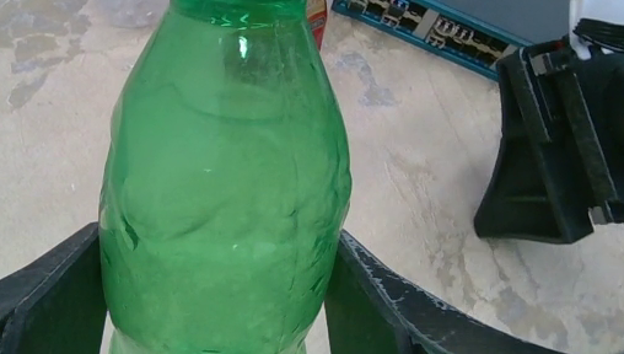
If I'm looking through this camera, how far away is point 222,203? ~3.9 in
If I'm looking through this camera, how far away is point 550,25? ~17.5 in
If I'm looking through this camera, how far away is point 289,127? ~4.0 in
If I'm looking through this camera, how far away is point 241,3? ~3.6 in
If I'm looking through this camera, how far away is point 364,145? ~14.7 in
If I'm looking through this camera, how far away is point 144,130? ~3.9 in
